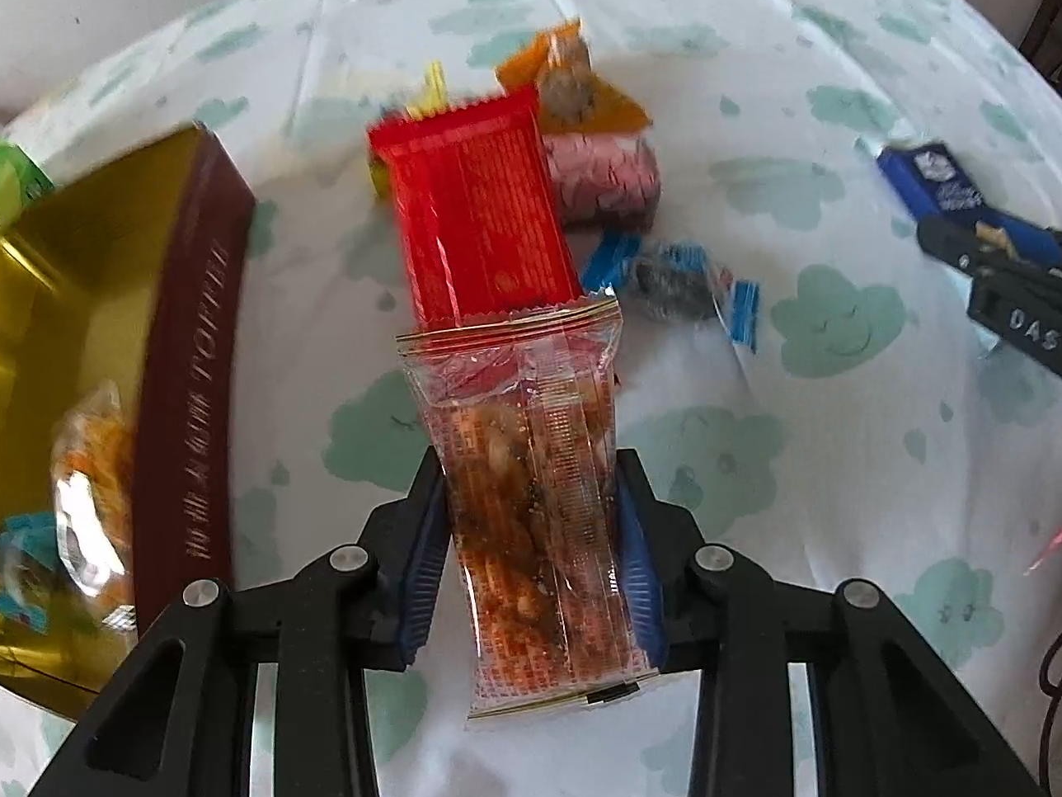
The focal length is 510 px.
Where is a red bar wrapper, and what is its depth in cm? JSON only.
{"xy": [473, 198], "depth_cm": 15.9}
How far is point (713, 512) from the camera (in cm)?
14.2
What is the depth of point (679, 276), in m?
0.16
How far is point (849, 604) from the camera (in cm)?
6.1
